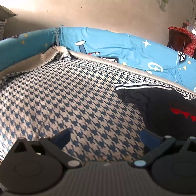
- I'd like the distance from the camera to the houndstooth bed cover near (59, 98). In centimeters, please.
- I'd estimate 30.9 cm.
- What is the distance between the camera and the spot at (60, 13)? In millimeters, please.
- Approximately 626 mm.
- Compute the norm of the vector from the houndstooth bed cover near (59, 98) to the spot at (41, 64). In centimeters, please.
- Just about 26.2 cm.
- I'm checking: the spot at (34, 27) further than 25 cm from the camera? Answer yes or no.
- Yes
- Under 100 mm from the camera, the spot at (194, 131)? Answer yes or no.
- No
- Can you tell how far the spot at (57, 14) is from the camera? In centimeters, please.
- Maybe 62.2 cm.
